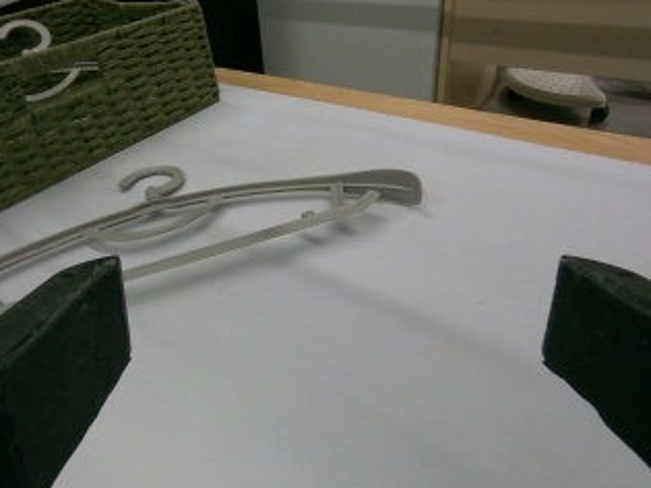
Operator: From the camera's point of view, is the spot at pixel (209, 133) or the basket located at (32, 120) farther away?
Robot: the spot at pixel (209, 133)
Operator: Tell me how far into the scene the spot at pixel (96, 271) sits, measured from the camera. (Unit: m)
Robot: 0.079 m
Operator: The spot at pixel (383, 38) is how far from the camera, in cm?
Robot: 154.9 cm
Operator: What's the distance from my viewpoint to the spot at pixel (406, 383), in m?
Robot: 0.247 m
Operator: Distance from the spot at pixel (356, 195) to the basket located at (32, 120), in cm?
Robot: 31.7 cm
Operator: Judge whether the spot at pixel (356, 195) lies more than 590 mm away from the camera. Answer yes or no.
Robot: no
